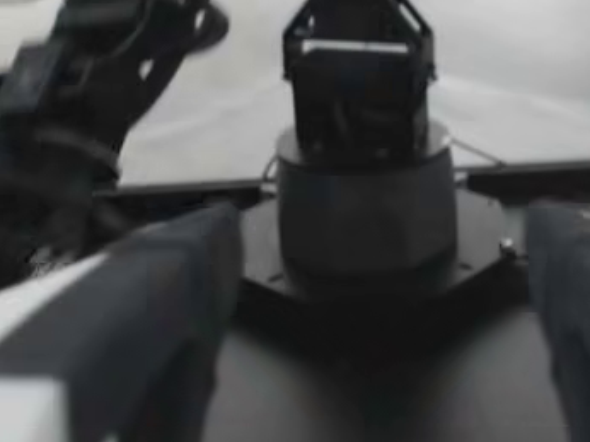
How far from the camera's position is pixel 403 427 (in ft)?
1.888

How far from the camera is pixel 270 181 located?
0.858 m

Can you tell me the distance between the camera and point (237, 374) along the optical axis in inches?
24.97

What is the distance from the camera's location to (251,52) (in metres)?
1.015

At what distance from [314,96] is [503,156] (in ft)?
0.899

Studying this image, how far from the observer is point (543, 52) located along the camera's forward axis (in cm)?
95.4

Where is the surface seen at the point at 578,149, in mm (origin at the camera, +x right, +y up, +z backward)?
(239, 60, -902)

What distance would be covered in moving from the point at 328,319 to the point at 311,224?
65 millimetres

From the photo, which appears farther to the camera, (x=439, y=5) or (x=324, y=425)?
(x=439, y=5)

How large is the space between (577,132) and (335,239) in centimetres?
34.3

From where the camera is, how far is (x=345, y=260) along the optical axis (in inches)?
27.03

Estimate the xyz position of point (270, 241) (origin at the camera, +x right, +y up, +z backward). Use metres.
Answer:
(-0.016, -0.014, -0.743)

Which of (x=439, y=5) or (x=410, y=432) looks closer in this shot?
(x=410, y=432)

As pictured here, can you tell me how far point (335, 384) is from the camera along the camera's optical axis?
615 millimetres

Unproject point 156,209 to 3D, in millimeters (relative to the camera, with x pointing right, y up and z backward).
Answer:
(-107, 10, -859)

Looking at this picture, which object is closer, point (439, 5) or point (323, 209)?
point (323, 209)

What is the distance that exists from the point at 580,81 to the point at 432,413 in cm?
46.8

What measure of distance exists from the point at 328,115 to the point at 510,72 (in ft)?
1.156

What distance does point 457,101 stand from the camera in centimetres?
102.0

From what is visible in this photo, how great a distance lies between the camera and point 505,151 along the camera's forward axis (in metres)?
0.906

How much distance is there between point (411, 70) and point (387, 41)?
0.078 ft
